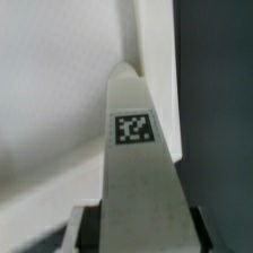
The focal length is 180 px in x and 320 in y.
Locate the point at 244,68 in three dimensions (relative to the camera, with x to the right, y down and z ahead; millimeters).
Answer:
(126, -34, 194)

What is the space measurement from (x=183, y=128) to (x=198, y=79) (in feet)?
0.11

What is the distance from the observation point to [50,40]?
0.528 feet

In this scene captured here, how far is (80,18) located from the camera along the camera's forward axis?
16.1 centimetres

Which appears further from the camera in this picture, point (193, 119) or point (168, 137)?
point (193, 119)

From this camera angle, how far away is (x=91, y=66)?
0.17m

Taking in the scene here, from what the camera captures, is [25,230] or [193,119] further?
[193,119]

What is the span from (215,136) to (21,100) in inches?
8.05

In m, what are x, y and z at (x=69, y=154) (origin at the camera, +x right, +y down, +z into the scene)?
(-0.060, 0.017, 0.182)

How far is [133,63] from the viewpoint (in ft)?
0.57

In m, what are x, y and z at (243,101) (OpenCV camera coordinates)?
(0.130, -0.015, 0.202)

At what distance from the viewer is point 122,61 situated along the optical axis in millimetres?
173

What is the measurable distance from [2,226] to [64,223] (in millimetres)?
55

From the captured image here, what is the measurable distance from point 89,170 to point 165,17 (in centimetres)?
9.9

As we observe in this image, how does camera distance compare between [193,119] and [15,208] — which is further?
[193,119]

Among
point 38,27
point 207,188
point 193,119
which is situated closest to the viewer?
point 38,27

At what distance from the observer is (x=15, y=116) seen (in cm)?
16.9

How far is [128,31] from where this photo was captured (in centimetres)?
16.8

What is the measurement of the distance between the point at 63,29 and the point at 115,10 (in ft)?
0.16

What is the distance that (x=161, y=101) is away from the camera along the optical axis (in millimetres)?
161

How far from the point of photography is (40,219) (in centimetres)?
16.3

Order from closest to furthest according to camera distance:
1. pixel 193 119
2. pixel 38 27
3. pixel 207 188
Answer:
pixel 38 27
pixel 193 119
pixel 207 188

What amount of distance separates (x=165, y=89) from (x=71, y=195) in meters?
0.10
